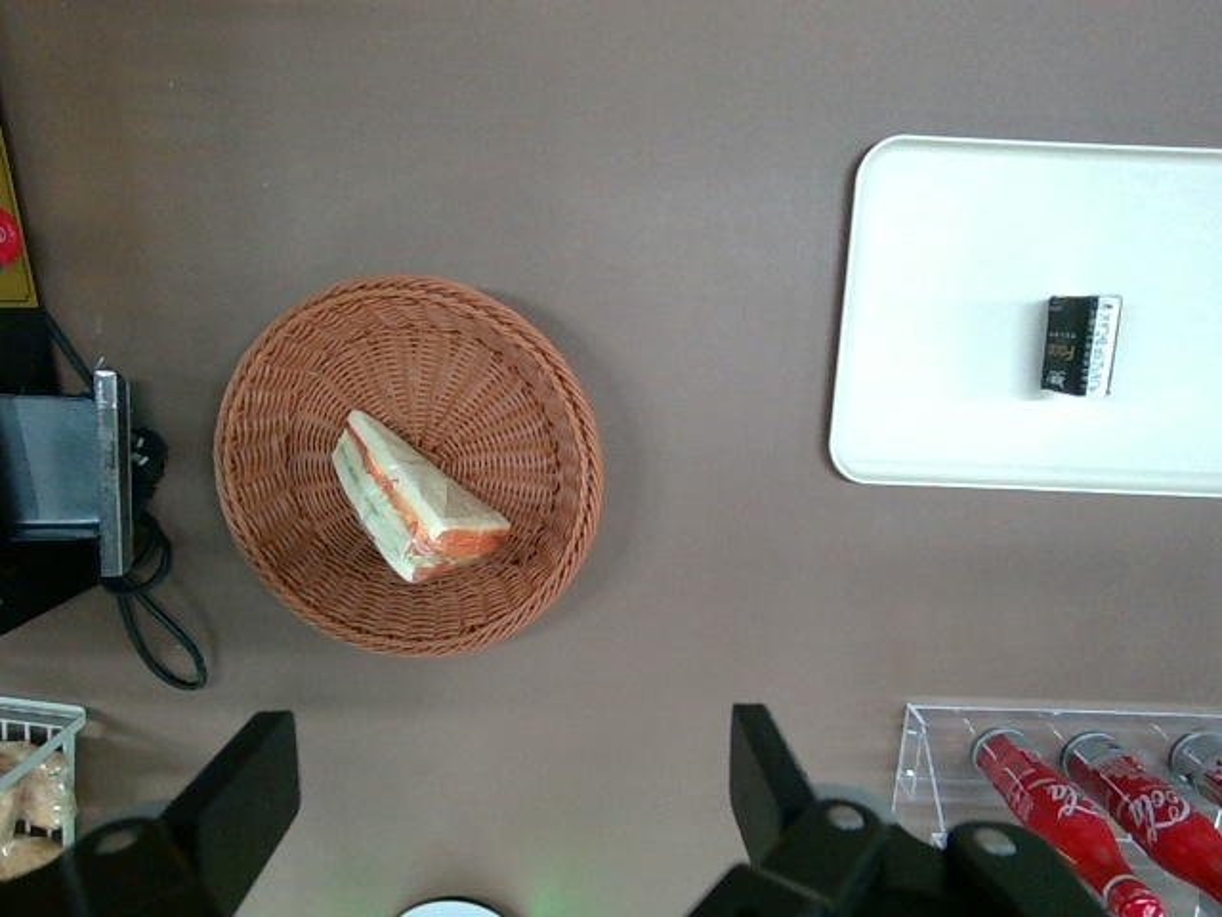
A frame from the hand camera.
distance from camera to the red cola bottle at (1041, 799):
0.577 m
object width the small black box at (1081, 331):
0.048 m
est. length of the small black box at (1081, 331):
0.072 m
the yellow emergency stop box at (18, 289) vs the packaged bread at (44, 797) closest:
the yellow emergency stop box
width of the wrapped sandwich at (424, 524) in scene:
0.070 m
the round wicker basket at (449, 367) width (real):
0.291 m
